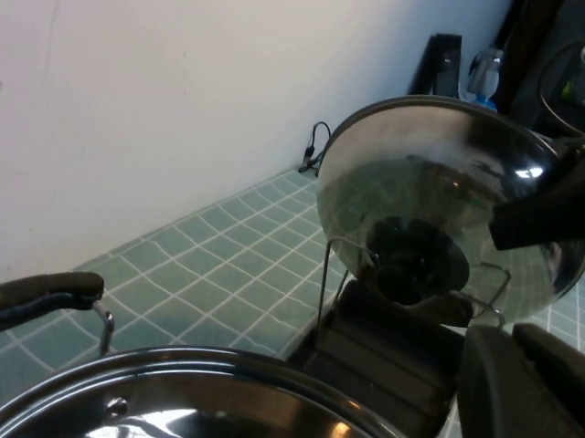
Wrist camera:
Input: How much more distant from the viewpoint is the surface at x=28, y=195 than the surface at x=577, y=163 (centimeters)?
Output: 7.9 centimetres
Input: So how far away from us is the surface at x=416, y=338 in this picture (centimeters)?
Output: 61.1 centimetres
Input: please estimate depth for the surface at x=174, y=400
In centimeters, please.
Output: 31.1 centimetres
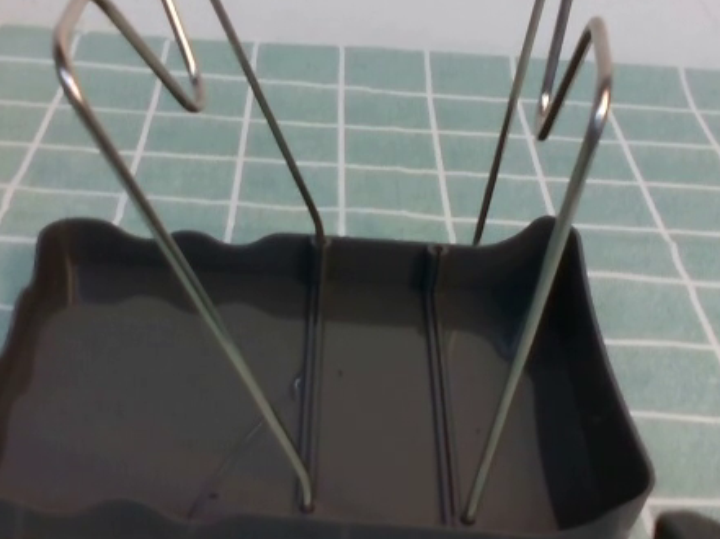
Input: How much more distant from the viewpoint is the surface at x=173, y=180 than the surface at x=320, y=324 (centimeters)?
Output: 7.3 centimetres
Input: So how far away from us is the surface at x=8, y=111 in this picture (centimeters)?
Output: 50.4 centimetres
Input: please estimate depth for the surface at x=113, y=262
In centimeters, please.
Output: 40.0 centimetres
